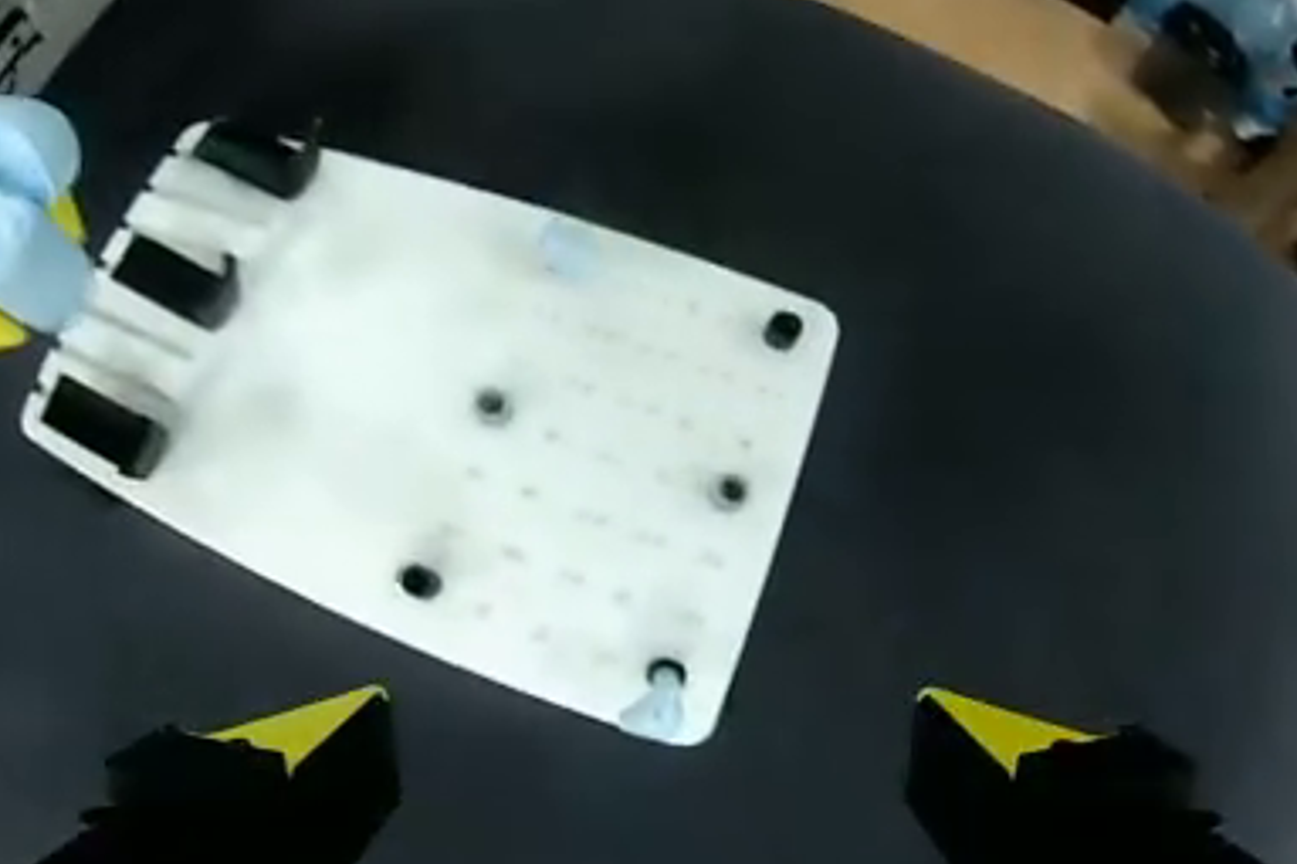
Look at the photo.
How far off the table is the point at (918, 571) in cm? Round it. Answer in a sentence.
Its height is 0 cm.
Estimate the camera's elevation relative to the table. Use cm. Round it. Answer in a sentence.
The camera is at 23 cm.
